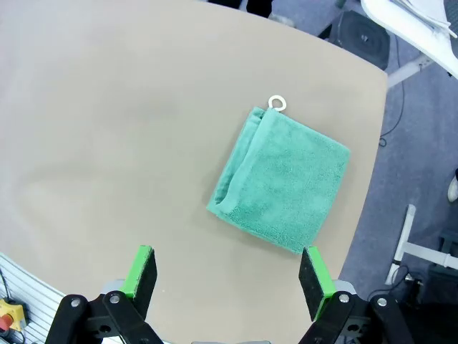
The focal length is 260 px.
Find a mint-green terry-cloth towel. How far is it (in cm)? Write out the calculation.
Location: (275, 191)
Edge pixels: (255, 235), (306, 126)
Apparent span = sqrt((306 - 255)**2 + (235 - 126)**2) = 120 px
Actual span ~ 18.2 cm
Depth = focal length * actual span / apparent span = 260 * 18.2 / 120 = 39.4 cm
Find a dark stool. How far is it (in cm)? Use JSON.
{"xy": [352, 31], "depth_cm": 90.0}
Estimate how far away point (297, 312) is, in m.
0.392
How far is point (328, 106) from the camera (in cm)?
40.5
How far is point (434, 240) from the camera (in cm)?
133.7
